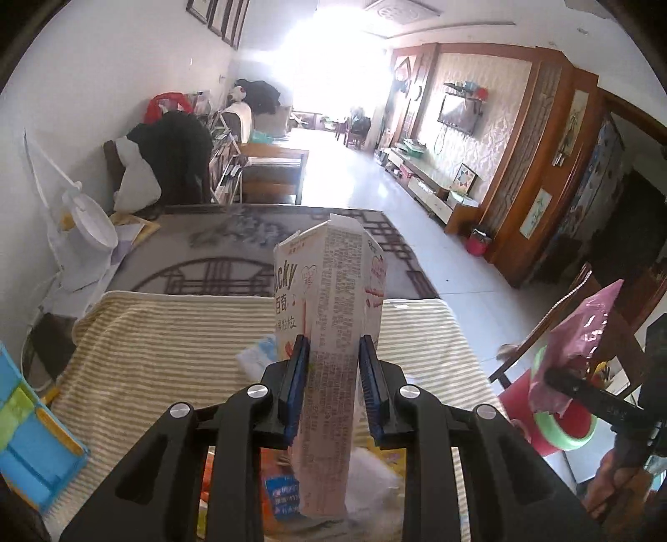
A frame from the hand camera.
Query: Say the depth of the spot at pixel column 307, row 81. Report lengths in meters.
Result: 3.83
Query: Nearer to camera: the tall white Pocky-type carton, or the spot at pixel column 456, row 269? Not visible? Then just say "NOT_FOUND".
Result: tall white Pocky-type carton
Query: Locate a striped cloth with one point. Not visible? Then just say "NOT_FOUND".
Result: column 167, row 334
